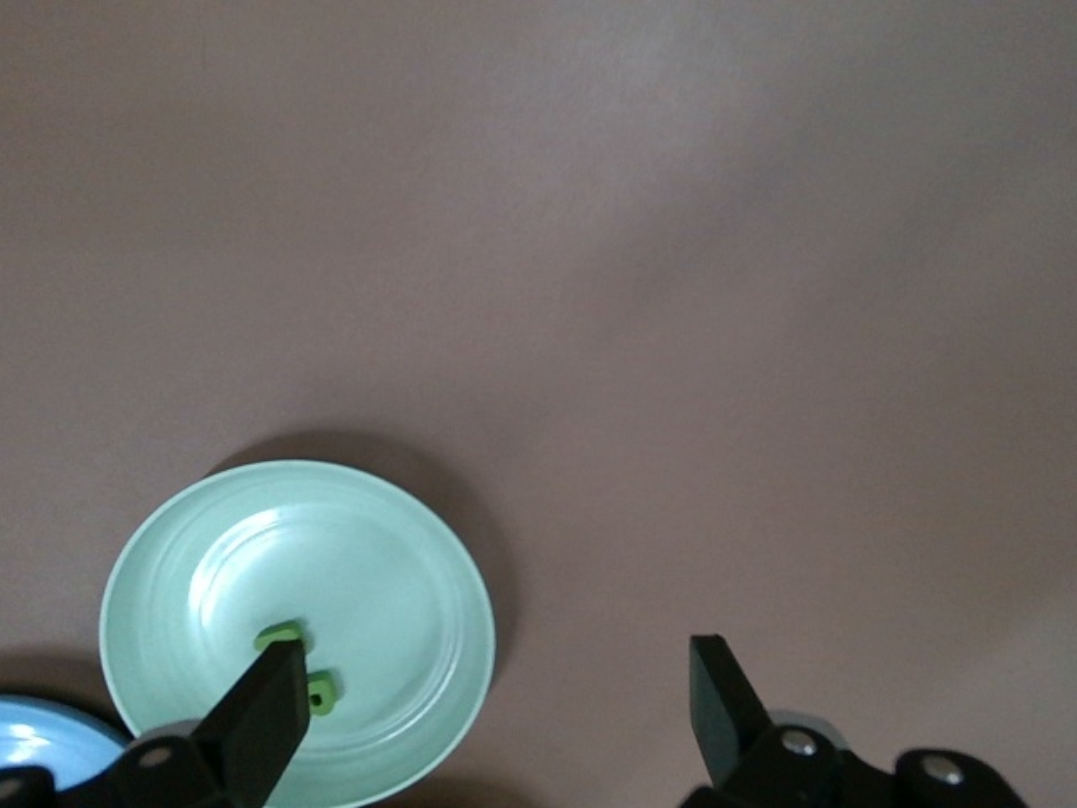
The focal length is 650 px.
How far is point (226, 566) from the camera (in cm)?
34.4
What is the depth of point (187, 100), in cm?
30.8
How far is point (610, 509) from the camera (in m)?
0.363
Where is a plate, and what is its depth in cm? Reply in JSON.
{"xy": [312, 546], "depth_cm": 34.6}
